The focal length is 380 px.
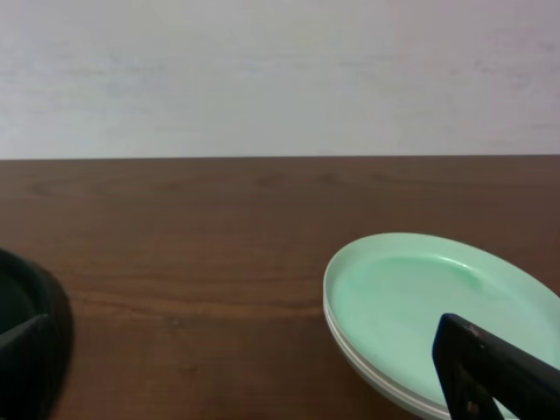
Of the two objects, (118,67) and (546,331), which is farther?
(118,67)

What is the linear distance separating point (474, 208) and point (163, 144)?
455 millimetres

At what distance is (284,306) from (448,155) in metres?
0.435

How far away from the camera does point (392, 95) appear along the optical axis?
581 mm

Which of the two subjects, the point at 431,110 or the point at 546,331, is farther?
the point at 431,110

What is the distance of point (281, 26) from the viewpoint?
1.717 feet

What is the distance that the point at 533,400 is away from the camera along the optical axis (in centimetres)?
6.9

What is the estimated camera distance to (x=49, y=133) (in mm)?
582

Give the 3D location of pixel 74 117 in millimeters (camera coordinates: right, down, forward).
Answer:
(-329, -148, 571)

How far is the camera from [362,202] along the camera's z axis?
50.2 cm

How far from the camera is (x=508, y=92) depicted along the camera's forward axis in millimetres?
590

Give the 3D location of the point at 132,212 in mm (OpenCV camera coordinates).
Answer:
(-187, 4, 462)

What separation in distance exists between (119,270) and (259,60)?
1.162ft

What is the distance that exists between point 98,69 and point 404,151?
490 millimetres

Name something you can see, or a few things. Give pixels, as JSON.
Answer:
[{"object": "top plate", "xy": [454, 308]}]

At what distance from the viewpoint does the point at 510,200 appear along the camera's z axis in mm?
518

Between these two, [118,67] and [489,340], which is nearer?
[489,340]

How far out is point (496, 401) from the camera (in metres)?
0.084
